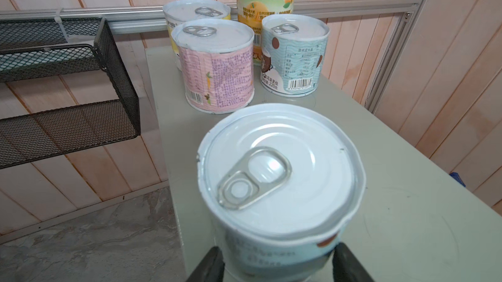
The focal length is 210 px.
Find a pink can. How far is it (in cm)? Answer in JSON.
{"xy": [214, 42], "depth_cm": 18.7}
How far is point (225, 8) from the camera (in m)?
0.256
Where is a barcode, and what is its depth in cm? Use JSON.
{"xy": [296, 84], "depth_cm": 23.7}
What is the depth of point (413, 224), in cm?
14.6
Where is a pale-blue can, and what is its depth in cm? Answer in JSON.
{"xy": [294, 41], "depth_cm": 20.5}
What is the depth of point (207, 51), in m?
0.173
